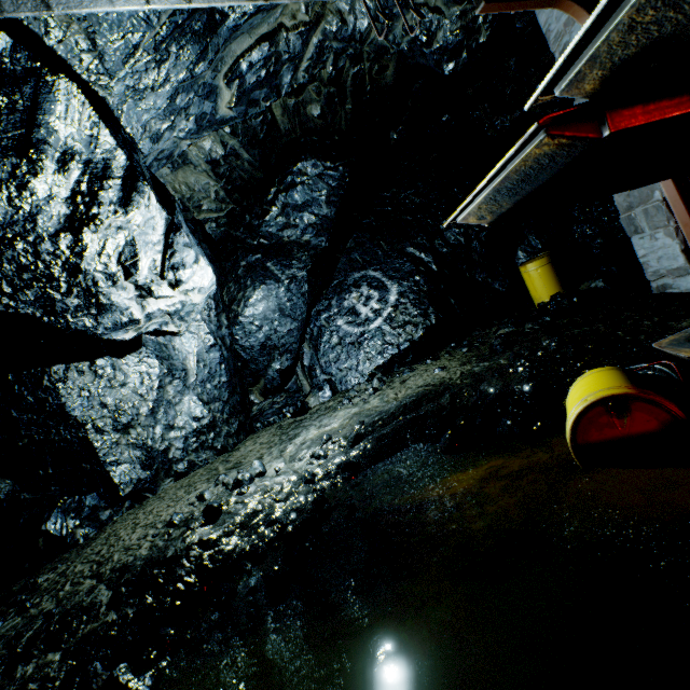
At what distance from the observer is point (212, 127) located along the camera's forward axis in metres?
6.02

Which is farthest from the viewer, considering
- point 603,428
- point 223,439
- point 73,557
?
point 223,439

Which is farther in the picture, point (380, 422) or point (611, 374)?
point (380, 422)

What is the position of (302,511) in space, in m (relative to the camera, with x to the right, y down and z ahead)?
(-0.53, 2.07, 4.30)

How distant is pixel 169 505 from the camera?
5.37m

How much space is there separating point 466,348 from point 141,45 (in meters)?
7.13

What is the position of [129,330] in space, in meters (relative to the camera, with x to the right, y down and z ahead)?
(-2.81, -0.19, 4.51)

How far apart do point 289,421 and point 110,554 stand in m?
4.23

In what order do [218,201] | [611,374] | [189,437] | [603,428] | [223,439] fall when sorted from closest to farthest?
1. [603,428]
2. [611,374]
3. [189,437]
4. [223,439]
5. [218,201]

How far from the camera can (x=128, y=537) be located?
469 cm

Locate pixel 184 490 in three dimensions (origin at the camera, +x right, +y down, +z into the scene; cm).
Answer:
(-273, 247, 588)

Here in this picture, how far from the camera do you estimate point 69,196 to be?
303 cm

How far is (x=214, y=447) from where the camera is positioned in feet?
24.5

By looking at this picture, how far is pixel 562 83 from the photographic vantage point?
65.6 inches

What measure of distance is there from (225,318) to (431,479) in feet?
21.5

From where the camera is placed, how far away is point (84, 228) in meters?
3.27

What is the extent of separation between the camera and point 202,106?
5137 millimetres

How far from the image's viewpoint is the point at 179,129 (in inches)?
205

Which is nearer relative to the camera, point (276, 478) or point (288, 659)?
point (288, 659)

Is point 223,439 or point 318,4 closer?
point 318,4

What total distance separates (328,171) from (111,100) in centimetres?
546

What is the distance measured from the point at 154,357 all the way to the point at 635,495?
734 cm

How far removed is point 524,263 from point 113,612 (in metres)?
9.80
